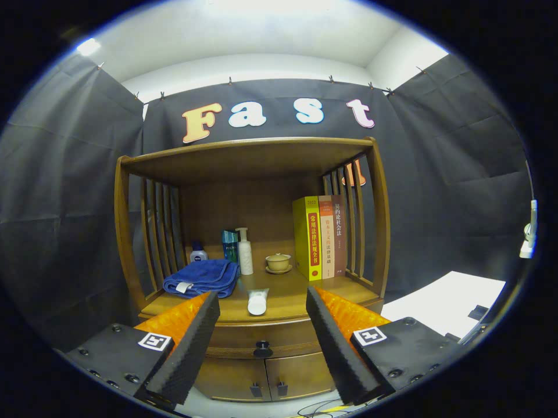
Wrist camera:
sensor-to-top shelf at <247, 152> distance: 15.5 in.
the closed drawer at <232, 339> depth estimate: 11.2 in.
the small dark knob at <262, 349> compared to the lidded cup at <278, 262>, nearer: The small dark knob.
